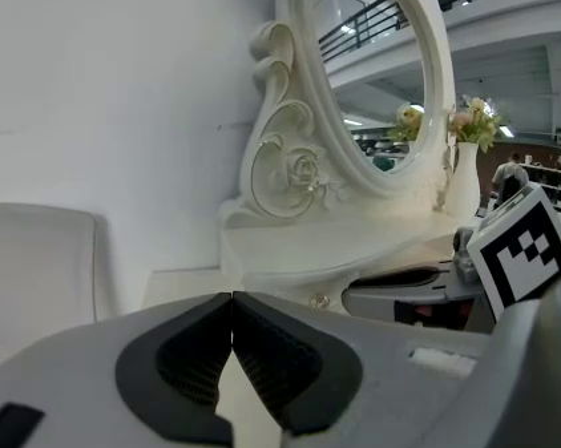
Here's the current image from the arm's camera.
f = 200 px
Question: Give me the direct distance from the spot at pixel (333, 293) to the spot at pixel (156, 140).
A: 13.0 in B: 7.8 in
Answer: A

Question: If I'm looking through this camera, how far away is the spot at pixel (161, 121)?
A: 19.3 in B: 4.7 in C: 9.5 in
Answer: C

Question: Is the spot at pixel (327, 168) more than 10 in from where the picture was taken?
A: Yes B: No
Answer: A

Question: Checking: how far is the spot at pixel (120, 80) from my camera right now?
A: 14.9 in B: 3.8 in C: 7.5 in
Answer: C

Question: what is distance of the spot at pixel (333, 293) to the camera
A: 7.1 in B: 10.0 in
Answer: B

Question: Say whether the spot at pixel (196, 310) sits closer to the lens than the spot at pixel (156, 140) does.
A: No B: Yes
Answer: B

Question: Camera distance of the spot at pixel (72, 281)?
A: 7.3 in B: 3.5 in
Answer: A

